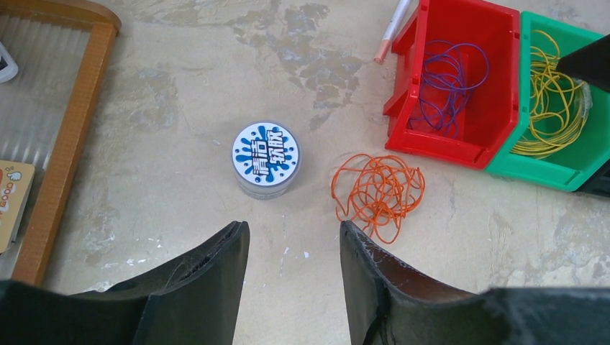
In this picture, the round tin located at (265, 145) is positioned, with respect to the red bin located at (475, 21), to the left.
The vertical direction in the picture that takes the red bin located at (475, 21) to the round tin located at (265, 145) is down.
